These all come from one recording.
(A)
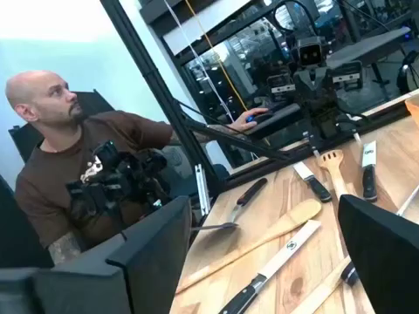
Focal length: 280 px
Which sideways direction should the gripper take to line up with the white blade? right
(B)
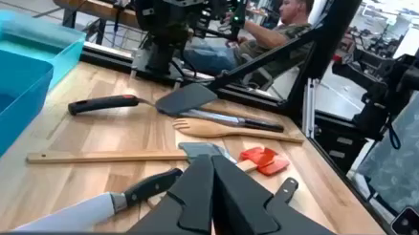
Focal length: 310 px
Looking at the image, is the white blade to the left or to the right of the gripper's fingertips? left
